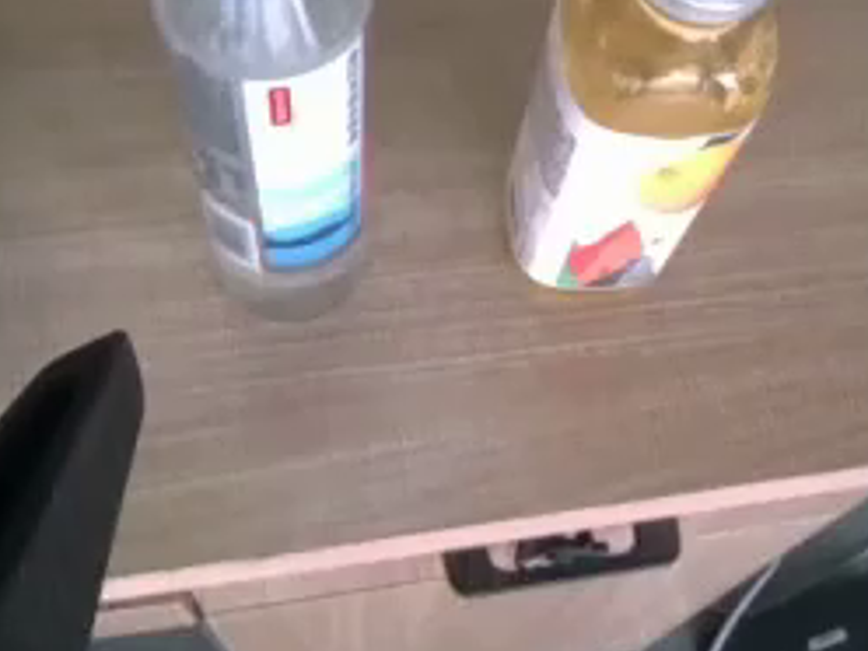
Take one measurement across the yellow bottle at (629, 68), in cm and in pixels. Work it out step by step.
True size ≈ 6.6 cm
Opposite edges: (545, 45), (768, 106)
Size in pixels = √((768 − 545)² + (106 − 45)²) = 231 px
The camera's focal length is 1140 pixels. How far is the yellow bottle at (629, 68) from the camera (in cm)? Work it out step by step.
Depth = focal length × true size ÷ size in pixels = 1140 × 6.6 ÷ 231 = 32.6 cm
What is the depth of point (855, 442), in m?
0.443
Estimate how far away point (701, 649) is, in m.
1.154
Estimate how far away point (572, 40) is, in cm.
32.1
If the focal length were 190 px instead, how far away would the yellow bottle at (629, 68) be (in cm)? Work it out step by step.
Depth = focal length × true size ÷ size in pixels = 190 × 6.6 ÷ 231 = 5.4 cm
